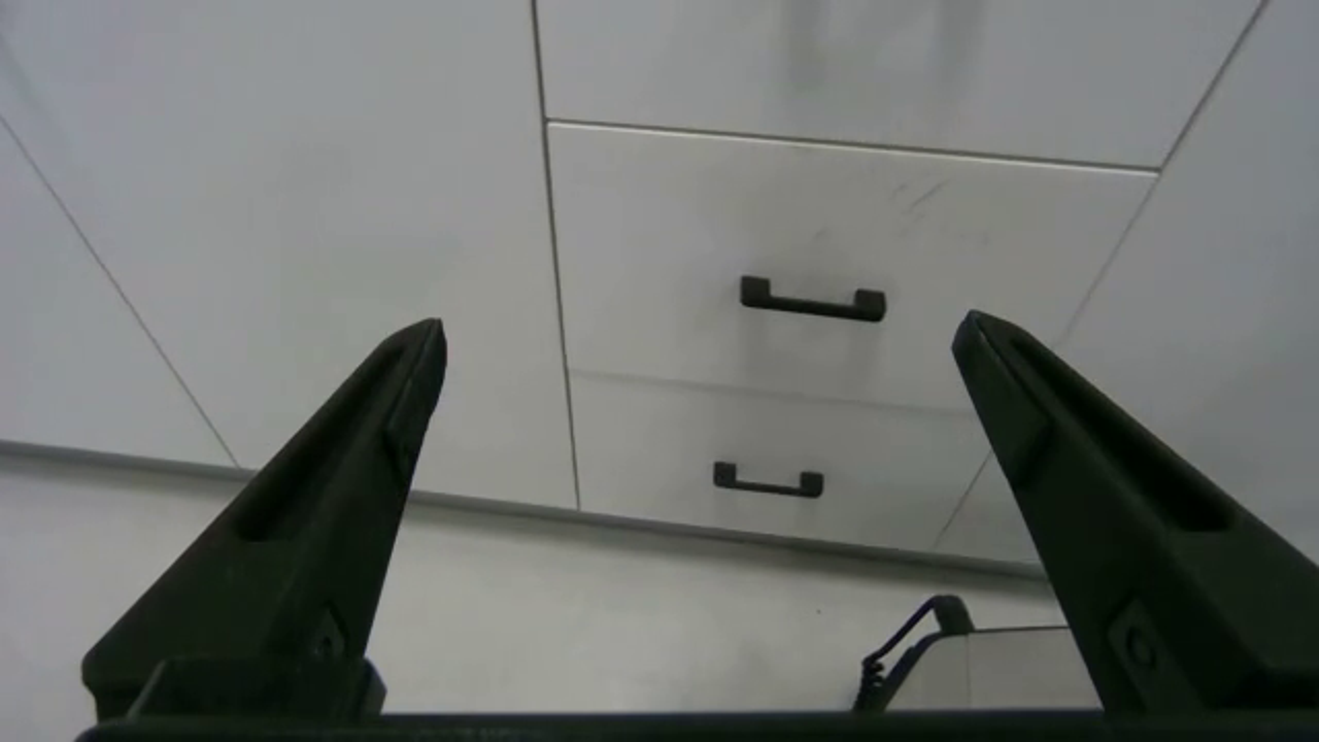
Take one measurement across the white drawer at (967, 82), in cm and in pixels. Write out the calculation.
True span: about 36.5 cm
Edge pixels: (545, 82), (1208, 82)
Apparent span = 1208 - 545 = 663 px
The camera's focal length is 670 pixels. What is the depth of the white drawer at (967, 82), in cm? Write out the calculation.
Distance from the camera = focal length * true span / apparent span = 670 * 36.5 / 663 = 36.9 cm
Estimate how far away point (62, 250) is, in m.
0.520
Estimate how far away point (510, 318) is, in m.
0.518
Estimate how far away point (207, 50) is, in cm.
40.2
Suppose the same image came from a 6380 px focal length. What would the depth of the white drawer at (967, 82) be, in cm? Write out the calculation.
Distance from the camera = focal length * true span / apparent span = 6380 * 36.5 / 663 = 351.2 cm
